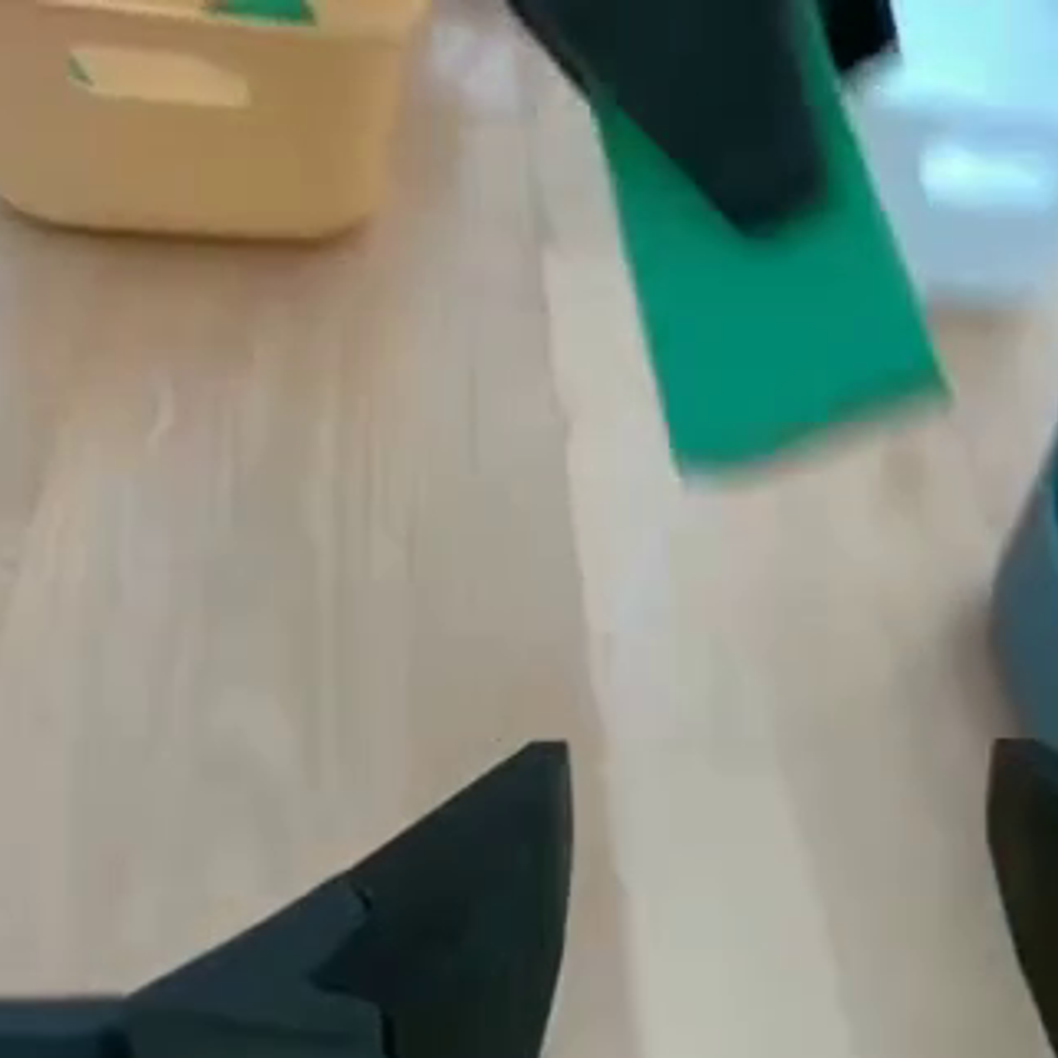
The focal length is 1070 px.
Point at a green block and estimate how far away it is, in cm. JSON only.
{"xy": [789, 347], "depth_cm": 11.7}
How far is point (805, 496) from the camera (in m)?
0.339
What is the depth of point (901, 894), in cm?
26.0
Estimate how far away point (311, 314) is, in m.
0.334
